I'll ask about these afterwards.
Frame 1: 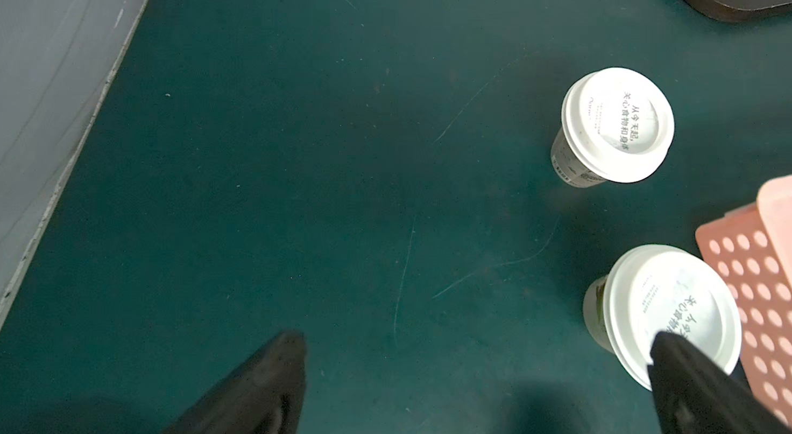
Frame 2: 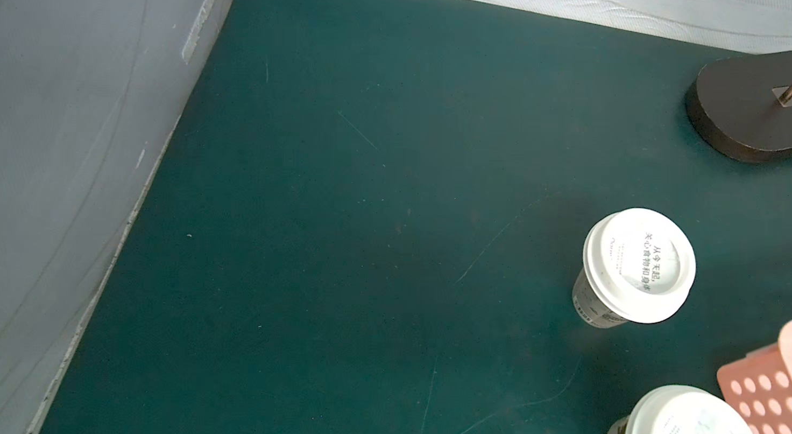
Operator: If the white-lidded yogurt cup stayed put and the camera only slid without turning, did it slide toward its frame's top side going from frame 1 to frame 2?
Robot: Yes.
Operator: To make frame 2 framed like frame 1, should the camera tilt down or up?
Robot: Down.
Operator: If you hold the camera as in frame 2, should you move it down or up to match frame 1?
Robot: Down.
